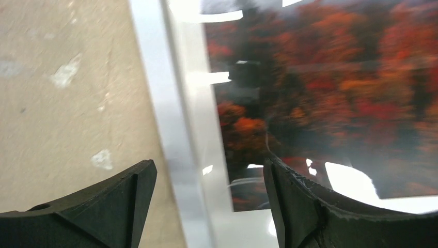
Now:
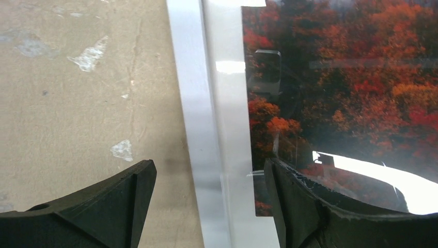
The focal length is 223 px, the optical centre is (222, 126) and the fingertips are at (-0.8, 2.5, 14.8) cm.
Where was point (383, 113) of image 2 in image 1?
[335, 107]
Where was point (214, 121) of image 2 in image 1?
[186, 125]
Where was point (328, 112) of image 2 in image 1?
[288, 110]
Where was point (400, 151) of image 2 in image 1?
[354, 139]
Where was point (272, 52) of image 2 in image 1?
[234, 59]
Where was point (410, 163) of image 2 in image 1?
[363, 150]
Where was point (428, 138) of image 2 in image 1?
[376, 125]
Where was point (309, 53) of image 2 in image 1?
[266, 59]
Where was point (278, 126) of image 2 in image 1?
[245, 126]
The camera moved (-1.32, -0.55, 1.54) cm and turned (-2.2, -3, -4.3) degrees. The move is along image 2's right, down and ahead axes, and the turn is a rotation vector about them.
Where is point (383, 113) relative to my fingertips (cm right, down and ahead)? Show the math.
Match in image 1: (335, 107)
Lens distortion: small
Without the rotation = (335, 107) rotated by (2.2, 3, 4.3) degrees = (352, 107)
Disparity in x = 352 - 383 = -31 px
Pixels from centre = 352 - 222 = 130 px
Depth = (focal length * move right - pixels from centre * move ahead) / disparity = (223 * (-1.32) - 130 * 1.54) / (-31) = (-294.36 - 200.2) / (-31) = -494.56 / (-31) = 16.0 cm
Right of the camera ≈ 11.8 cm
Down from the camera ≈ -0.9 cm
From the fingertips = (right, down, depth) - fingertips = (11.8, -0.9, 16.0) - (-0.8, 2.5, 14.8) = (12.6, -3.4, 1.2) cm
Would the fingertips close on that exact spot? no
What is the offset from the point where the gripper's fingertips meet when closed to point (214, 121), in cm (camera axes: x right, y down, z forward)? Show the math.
Match in image 1: (186, 125)
Lens distortion: small
Without the rotation = (186, 125) rotated by (2.2, 3, 4.3) degrees = (198, 114)
Disparity in x = 198 - 214 = -16 px
Pixels from centre = 198 - 222 = -24 px
Depth = (focal length * move right - pixels from centre * move ahead) / disparity = (223 * (-1.32) - (-24) * 1.54) / (-16) = (-294.36 - (-36.96)) / (-16) = -257.4 / (-16) = 16.1 cm
Right of the camera = (x - centre x) * depth / focal length = (214 - 222) * 16.1 / 223 = -0.6 cm
Down from the camera = (y - centre y) * depth / focal length = (121 - 126) * 16.1 / 223 = -0.4 cm
From the fingertips = (right, down, depth) - fingertips = (-0.6, -0.4, 16.1) - (-0.8, 2.5, 14.8) = (0.2, -2.9, 1.3) cm
Would the fingertips close on that exact spot? no
